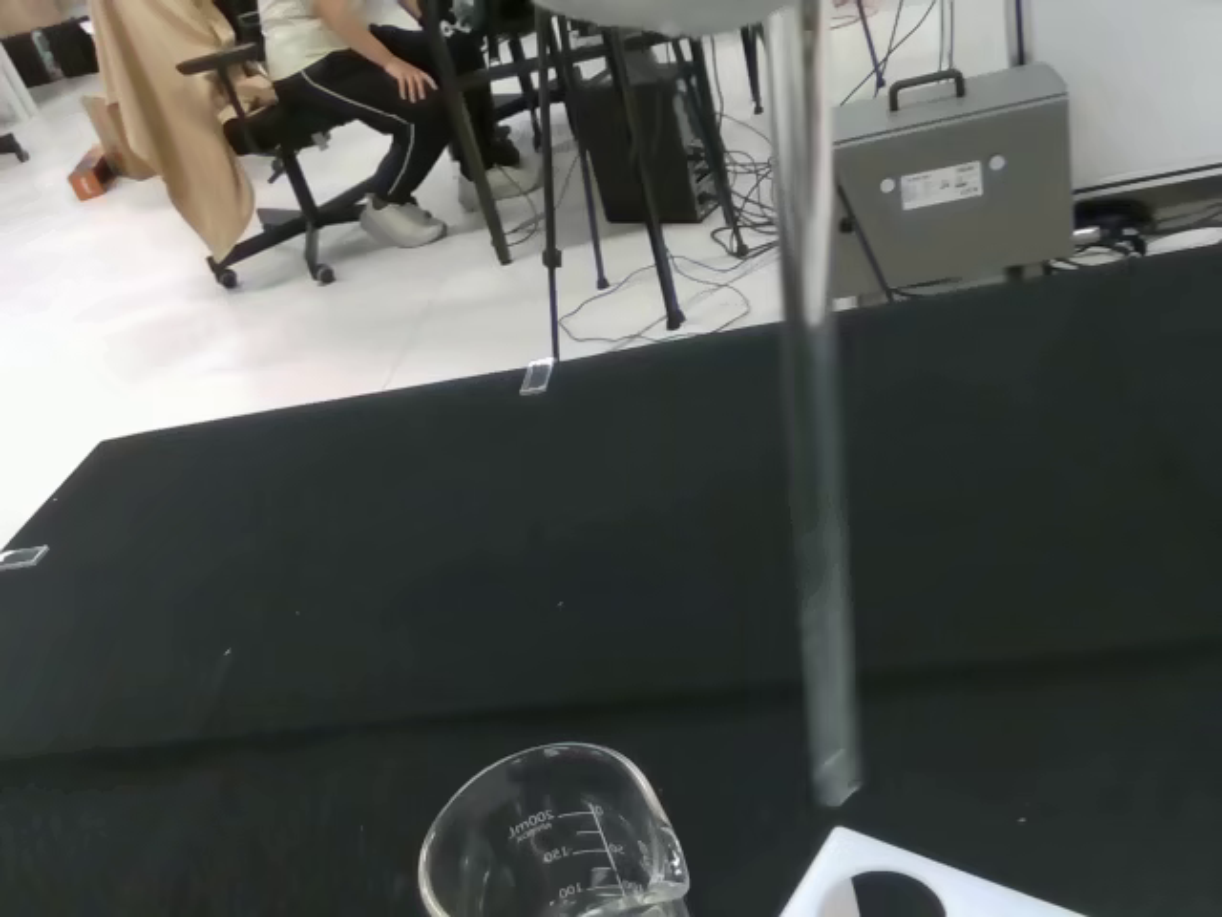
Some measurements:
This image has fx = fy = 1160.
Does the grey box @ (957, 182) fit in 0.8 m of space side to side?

Yes

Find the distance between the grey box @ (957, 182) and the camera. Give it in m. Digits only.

2.1

